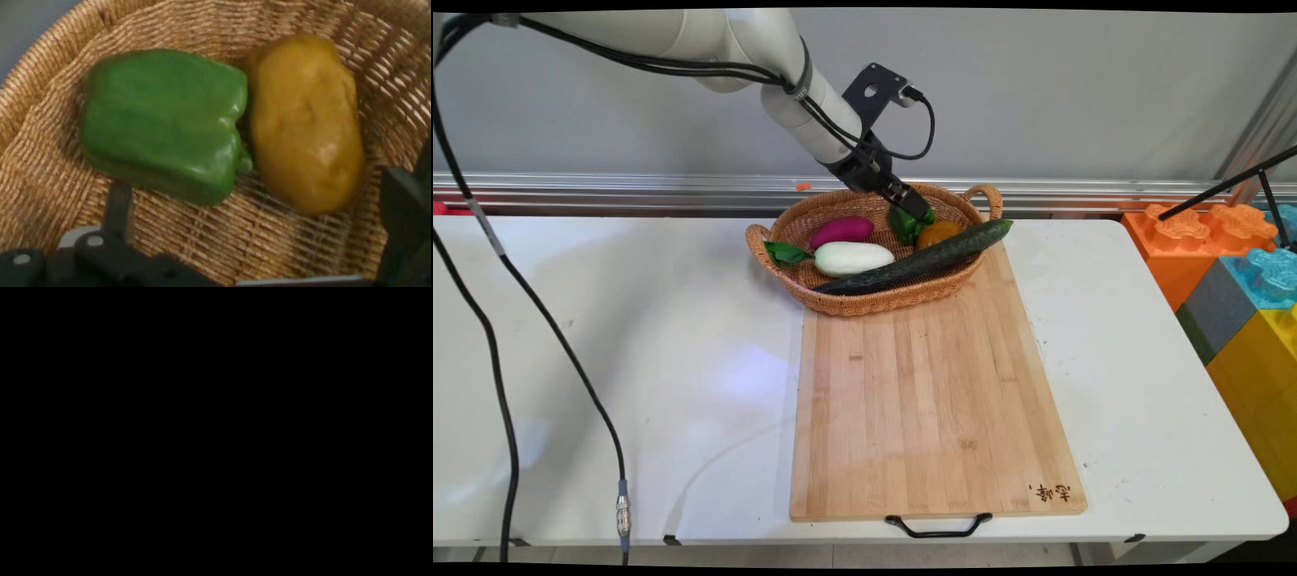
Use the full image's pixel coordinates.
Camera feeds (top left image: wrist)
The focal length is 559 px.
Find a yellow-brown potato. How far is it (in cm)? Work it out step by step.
Location: (306, 121)
Opposite edges: (294, 35), (313, 215)
Apparent size = sqrt((313 - 294)**2 + (215 - 35)**2) = 181 px
Real size ~ 9.1 cm
Depth = focal length * real size / apparent size = 559 * 9.1 / 181 = 28.1 cm
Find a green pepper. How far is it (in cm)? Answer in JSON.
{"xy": [164, 121], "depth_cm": 25.4}
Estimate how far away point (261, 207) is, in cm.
30.1
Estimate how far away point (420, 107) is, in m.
0.300
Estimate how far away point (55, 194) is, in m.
0.298
